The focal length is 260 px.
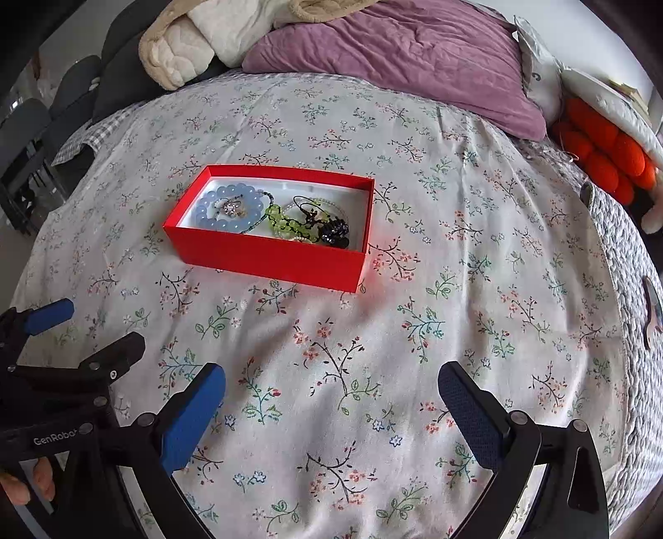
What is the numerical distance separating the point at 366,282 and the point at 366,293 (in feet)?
0.040

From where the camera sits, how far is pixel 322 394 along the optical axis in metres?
0.181

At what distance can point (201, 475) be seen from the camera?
0.136 meters

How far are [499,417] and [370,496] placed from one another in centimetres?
13.6

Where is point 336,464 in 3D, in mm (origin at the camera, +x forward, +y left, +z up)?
(151, -3, -122)

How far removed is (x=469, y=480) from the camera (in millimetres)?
141

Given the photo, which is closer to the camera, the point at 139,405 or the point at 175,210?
the point at 139,405

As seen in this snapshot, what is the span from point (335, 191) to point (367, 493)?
0.259m

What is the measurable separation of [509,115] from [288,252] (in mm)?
651

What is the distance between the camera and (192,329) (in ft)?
0.656

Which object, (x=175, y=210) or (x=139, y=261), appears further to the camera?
(x=139, y=261)

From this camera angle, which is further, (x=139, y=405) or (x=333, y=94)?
(x=333, y=94)

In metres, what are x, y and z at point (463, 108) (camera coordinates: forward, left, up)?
(0.434, -0.315, 0.439)

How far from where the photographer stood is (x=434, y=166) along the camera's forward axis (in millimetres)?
314

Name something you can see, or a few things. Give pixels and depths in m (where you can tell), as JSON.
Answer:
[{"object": "pale blue bead bracelet", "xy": [216, 205]}, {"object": "red box", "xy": [269, 255], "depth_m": 0.196}, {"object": "orange cushion", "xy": [606, 146]}, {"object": "purple pillow", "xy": [406, 62]}]

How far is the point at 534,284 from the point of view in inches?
9.25

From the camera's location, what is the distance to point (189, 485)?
0.424 feet

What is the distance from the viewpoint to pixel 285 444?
159 millimetres
